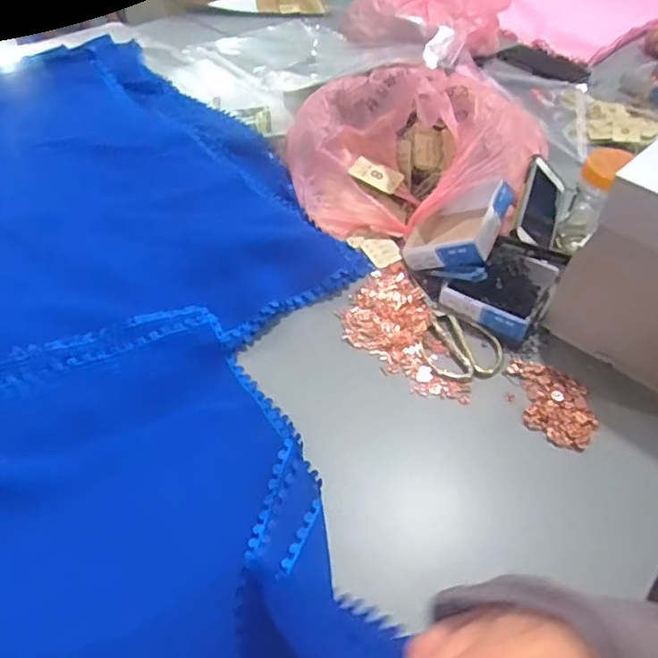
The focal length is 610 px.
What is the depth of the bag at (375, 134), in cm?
75.6
